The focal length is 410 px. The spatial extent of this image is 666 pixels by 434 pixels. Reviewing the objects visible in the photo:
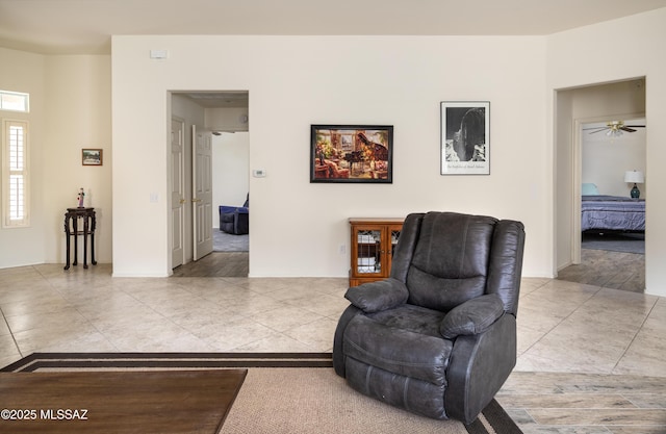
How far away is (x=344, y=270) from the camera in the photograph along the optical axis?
5.46m

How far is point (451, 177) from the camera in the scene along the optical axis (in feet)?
17.8

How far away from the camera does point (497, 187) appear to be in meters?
5.43

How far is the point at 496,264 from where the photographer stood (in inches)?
95.8

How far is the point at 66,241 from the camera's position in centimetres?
631

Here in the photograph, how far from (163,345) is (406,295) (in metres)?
1.83

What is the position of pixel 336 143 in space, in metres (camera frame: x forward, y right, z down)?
(5.38, 0.05, -0.96)

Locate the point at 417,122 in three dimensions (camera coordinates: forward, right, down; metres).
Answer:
(5.41, 1.11, -1.24)

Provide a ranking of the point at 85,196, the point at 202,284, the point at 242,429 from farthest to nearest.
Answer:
the point at 85,196
the point at 202,284
the point at 242,429

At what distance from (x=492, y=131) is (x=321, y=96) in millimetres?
2291

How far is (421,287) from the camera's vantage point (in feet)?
8.66

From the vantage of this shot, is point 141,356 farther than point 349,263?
No

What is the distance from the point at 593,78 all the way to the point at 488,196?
1.84 meters

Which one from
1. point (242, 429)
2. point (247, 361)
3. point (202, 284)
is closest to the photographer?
point (242, 429)

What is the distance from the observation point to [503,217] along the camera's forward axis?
17.9ft

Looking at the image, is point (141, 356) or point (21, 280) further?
point (21, 280)

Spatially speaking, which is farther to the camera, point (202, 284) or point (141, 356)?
point (202, 284)

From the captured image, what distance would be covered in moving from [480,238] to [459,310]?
625mm

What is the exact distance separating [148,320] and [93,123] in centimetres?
407

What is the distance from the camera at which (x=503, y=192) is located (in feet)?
17.8

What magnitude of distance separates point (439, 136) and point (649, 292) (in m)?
2.97

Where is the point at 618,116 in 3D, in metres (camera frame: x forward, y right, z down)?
(5.70, 3.94, -1.39)

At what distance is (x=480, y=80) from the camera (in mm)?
5383
